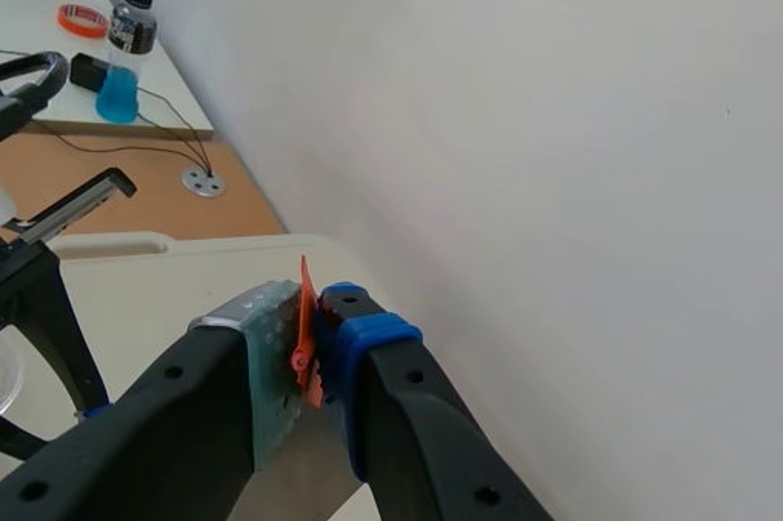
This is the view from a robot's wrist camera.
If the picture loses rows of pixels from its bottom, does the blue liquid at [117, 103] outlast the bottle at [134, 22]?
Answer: no
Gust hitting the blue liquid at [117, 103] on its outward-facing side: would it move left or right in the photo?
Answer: right
